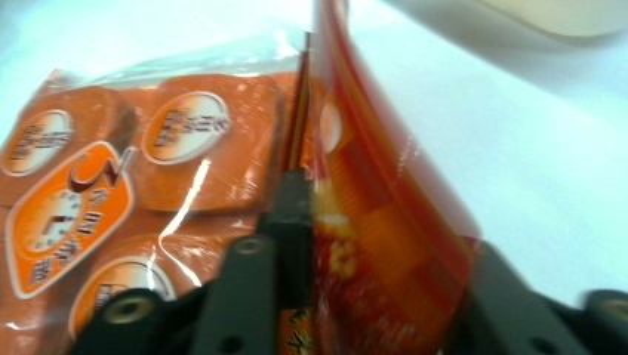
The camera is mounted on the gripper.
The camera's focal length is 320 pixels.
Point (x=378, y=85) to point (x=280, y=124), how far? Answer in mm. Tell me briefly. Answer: 47mm
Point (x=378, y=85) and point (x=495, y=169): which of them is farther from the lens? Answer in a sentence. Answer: Point (x=378, y=85) is deeper.
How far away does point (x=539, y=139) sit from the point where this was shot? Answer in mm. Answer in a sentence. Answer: The camera is 111mm from point (x=539, y=139).
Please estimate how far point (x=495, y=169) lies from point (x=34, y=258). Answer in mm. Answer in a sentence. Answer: It comes to 165mm.
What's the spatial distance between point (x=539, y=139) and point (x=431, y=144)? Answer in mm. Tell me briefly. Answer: 36mm or so.
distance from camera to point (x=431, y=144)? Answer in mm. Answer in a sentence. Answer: I'd estimate 121mm.
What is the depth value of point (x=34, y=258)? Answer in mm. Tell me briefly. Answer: Depth: 113mm.
